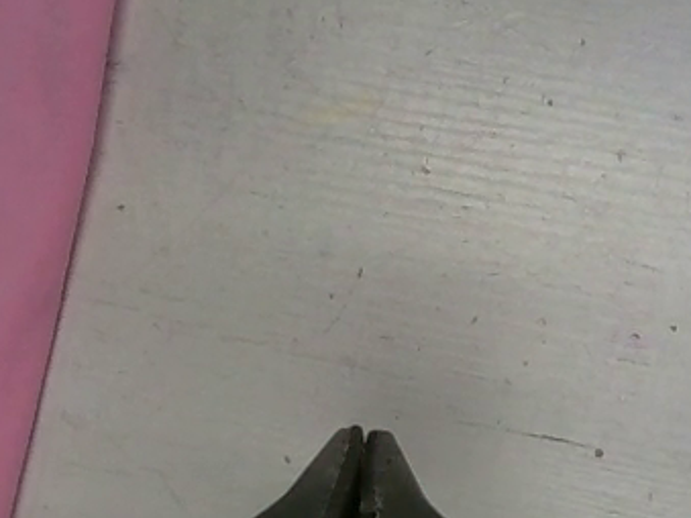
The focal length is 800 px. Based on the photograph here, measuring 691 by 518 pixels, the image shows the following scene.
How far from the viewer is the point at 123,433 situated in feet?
0.77

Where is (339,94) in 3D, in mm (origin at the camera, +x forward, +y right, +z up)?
(226, -1, 44)

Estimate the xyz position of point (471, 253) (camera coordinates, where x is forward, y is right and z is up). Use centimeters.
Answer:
(22.2, 3.5, 0.1)

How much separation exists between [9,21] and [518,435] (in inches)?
7.20

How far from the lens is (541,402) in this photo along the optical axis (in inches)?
8.67

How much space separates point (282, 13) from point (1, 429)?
145 mm

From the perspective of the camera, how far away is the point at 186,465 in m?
0.23

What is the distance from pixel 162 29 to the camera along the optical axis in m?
0.23

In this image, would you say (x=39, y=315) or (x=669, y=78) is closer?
(x=669, y=78)

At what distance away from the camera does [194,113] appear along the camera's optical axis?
0.757 ft

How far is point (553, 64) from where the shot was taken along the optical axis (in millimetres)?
219

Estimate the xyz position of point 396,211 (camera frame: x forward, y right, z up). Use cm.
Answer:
(22.4, 1.4, 1.3)

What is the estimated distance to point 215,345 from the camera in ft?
0.76

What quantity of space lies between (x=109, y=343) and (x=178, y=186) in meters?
0.05

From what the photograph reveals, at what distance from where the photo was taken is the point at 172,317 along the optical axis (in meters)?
0.23

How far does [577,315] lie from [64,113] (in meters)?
0.15

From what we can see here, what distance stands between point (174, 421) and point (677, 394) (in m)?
0.14

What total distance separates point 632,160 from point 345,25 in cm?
8.6

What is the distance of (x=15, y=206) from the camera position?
0.24m
